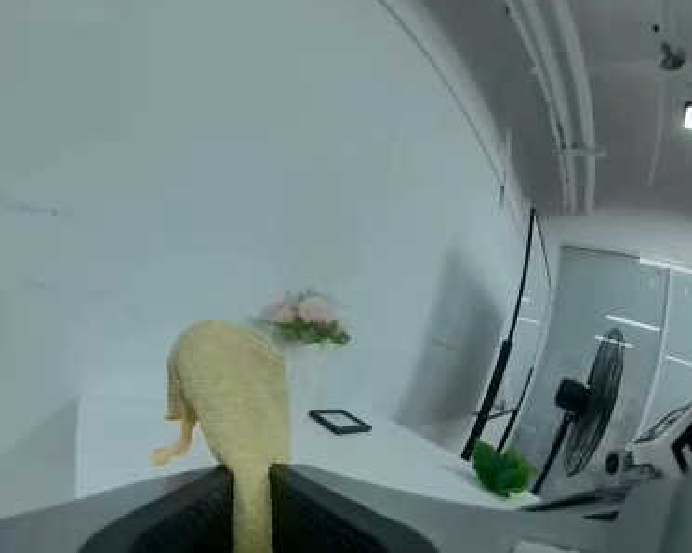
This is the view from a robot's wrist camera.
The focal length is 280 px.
Looking at this photo, is the surface at (136, 315) farther from the camera than the cloth at (240, 401)?
Yes
What depth does the camera see the surface at (151, 231) at in mm? A rough figure will do.
419 millimeters
Compared with the surface at (123, 397), is the surface at (399, 92) closer to the camera?
No
Which lies at the greater depth: the surface at (259, 229) or the surface at (173, 209)?
The surface at (259, 229)
Give me the range from the camera to the surface at (488, 289). (in mm) A rough figure will do.
1872 millimeters
